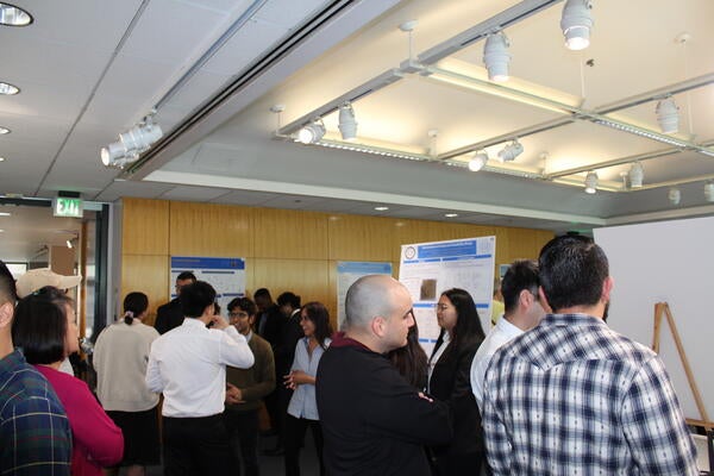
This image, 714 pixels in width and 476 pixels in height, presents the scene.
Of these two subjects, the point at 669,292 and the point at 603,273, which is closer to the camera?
the point at 603,273

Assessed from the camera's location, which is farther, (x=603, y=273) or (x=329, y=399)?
(x=329, y=399)

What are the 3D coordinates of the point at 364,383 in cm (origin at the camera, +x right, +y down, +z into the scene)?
(3, 49, 197)

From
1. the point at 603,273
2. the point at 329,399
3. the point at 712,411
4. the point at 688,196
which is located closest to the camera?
the point at 603,273

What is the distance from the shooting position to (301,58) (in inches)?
126

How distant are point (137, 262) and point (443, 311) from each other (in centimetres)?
485

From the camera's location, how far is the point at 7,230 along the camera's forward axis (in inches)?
434

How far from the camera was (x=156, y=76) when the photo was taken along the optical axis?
3555 millimetres

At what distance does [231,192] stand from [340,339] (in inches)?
205

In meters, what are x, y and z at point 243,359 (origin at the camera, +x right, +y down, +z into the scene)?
(-0.70, 0.75, 3.59)

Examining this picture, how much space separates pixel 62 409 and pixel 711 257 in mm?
3944

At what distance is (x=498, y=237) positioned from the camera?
11.0m

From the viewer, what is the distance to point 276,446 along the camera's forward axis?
627 cm

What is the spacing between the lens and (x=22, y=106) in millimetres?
3996

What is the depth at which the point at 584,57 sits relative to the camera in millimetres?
4688

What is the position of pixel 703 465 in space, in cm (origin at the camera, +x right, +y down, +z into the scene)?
(183, 120, 308)

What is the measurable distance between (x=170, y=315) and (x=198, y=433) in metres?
2.64

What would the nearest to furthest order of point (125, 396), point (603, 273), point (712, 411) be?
1. point (603, 273)
2. point (712, 411)
3. point (125, 396)

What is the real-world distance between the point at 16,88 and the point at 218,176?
3.03 metres

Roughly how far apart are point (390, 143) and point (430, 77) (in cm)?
239

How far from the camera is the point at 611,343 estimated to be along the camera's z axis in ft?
4.96

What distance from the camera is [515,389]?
5.60 feet

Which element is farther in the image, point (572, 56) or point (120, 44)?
point (572, 56)
